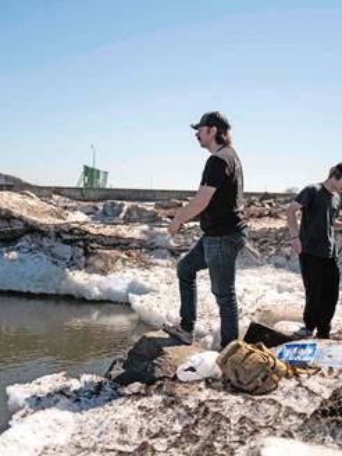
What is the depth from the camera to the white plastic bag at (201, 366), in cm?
454.3
